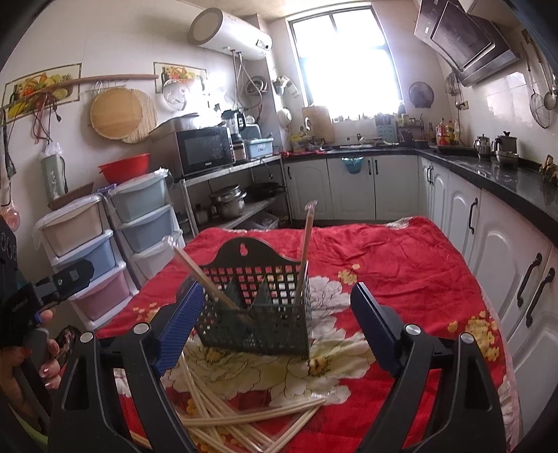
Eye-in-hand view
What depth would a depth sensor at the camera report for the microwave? 114.9 centimetres
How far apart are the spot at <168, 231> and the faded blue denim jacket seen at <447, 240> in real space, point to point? This image doesn't seem to have a faded blue denim jacket in it.
